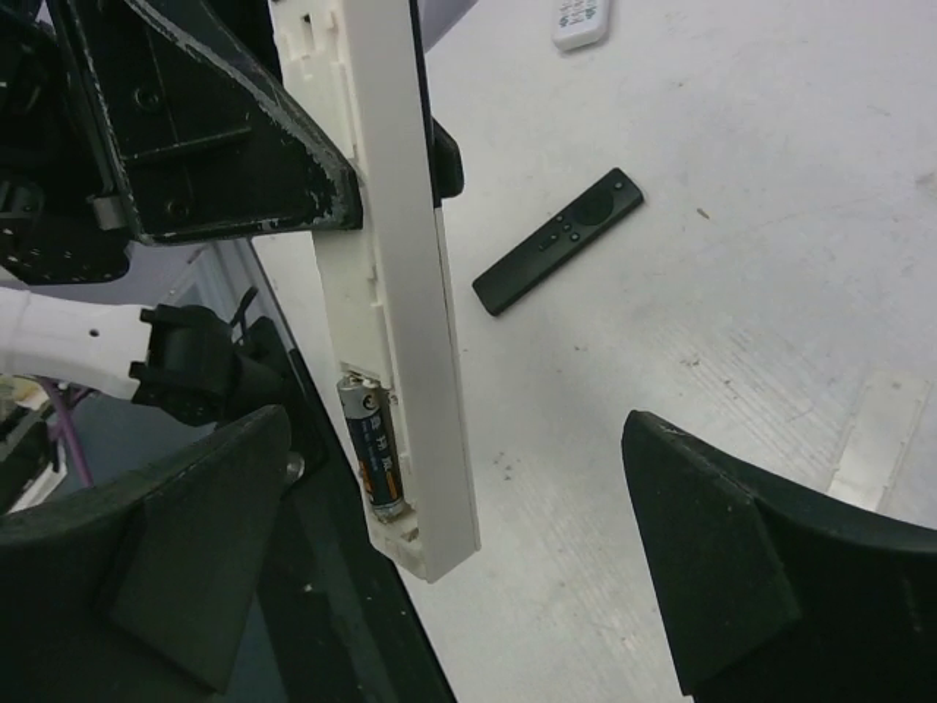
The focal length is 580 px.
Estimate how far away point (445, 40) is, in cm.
63.8
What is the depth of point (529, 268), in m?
0.462
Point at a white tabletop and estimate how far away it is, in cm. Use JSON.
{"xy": [762, 176], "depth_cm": 40.0}
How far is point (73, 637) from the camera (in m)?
0.067
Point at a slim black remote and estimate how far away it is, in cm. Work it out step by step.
Position in the image: (558, 242)
Edge pixels: (480, 300), (633, 182)
Apparent size = sqrt((633 - 480)^2 + (300 - 182)^2) = 193 px
Physical size: about 15.0 cm
Distance = focal length * physical size / apparent size = 580 * 15.0 / 193 = 45.1 cm
